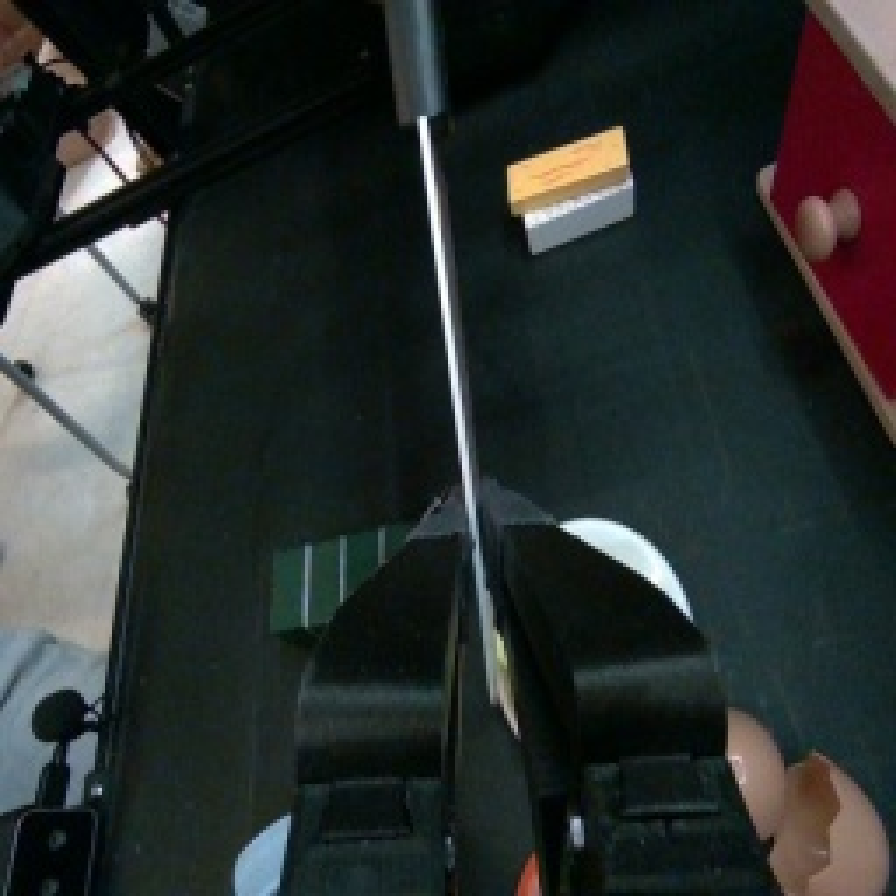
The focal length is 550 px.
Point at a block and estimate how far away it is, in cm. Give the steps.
Pixel: (603, 159)
Edge pixels: (509, 191), (625, 153)
Apparent span = √((625 - 509)² + (191 - 153)²) = 122 px
Real span ≈ 7.5 cm
Distance from the camera = focal length · real span / apparent span = 550 · 7.5 / 122 = 33.8 cm
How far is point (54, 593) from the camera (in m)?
1.476
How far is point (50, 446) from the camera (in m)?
1.694
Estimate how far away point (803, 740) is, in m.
0.243
